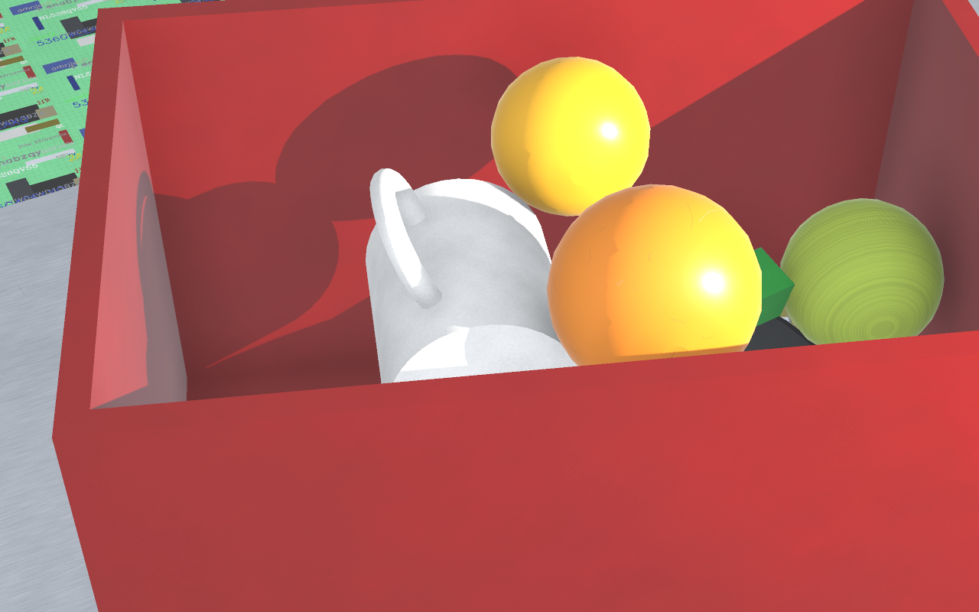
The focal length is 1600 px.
> What's the camera's distance to point <387, 226>? Reply in plain English.
Maybe 61.3 cm.
> What's the camera's distance to point <310, 205>? Reply in plain English.
Maybe 77.3 cm.
> What's the camera's distance to point <107, 298>? Reply in plain English.
Maybe 57.8 cm.
> What's the camera's distance to point <237, 342>? Reply in plain English.
Maybe 82.6 cm.
